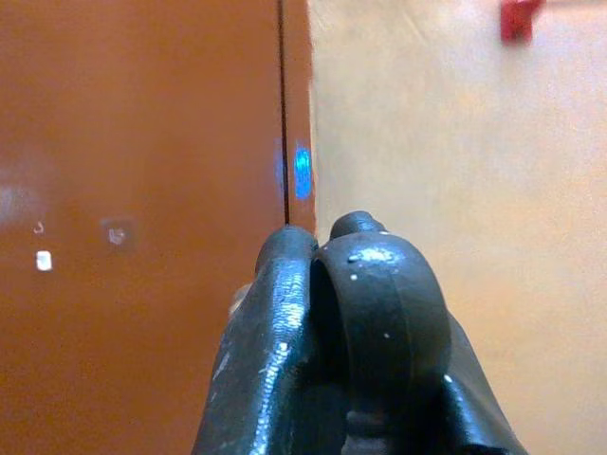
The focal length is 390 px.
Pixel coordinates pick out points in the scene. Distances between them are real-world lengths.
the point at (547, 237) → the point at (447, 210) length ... 5.5 inches
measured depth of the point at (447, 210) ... 21.0 inches
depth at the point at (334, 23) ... 21.4 inches
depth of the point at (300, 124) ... 21.1 inches
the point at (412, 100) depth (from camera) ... 21.0 inches
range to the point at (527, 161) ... 20.6 inches
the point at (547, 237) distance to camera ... 20.4 inches
